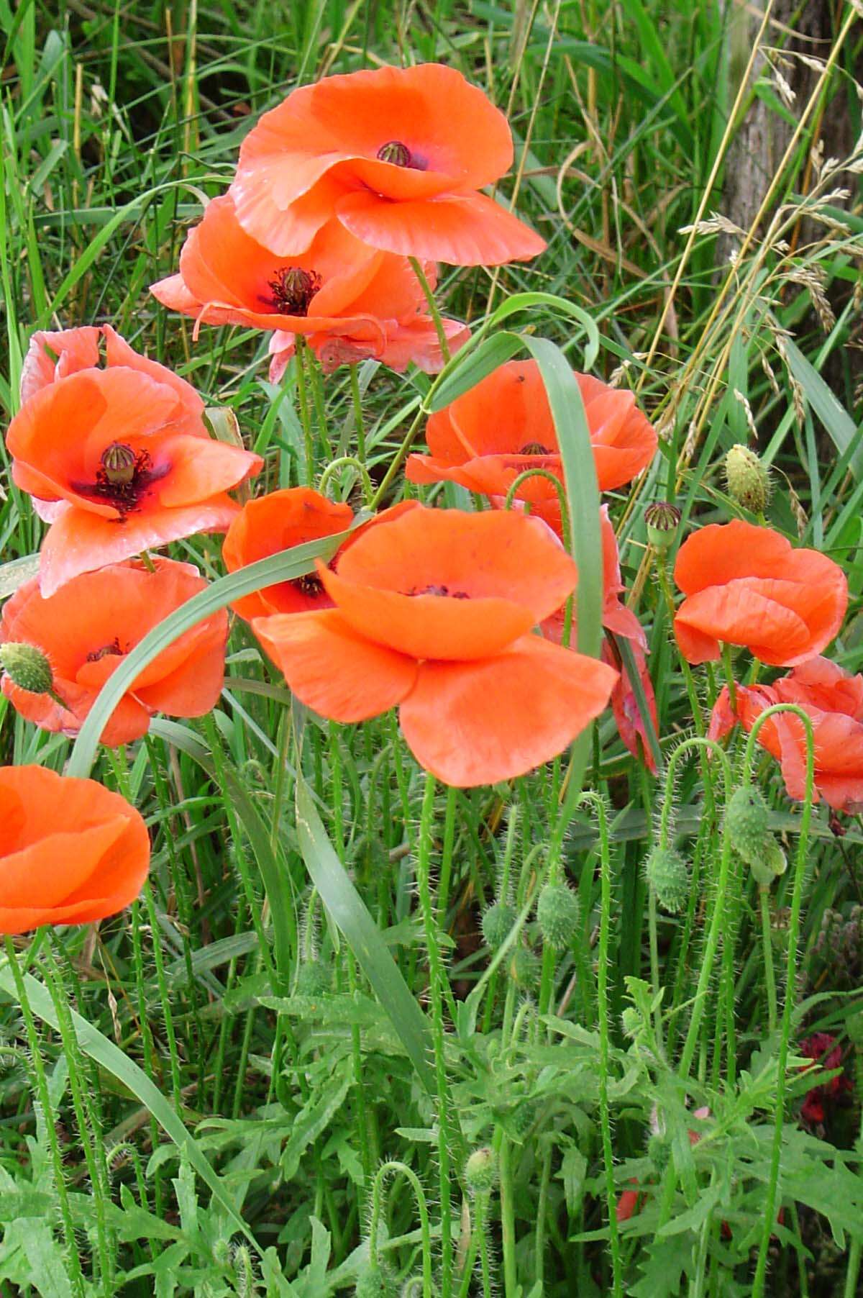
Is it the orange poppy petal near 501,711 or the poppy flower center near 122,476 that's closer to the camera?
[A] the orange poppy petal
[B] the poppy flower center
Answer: [A] the orange poppy petal
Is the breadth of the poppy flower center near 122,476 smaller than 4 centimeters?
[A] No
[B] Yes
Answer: [B] Yes
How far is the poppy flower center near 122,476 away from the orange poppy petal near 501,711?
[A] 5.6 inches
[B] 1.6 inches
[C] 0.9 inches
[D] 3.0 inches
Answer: [A] 5.6 inches
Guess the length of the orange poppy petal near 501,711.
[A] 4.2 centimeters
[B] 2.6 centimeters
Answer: [A] 4.2 centimeters
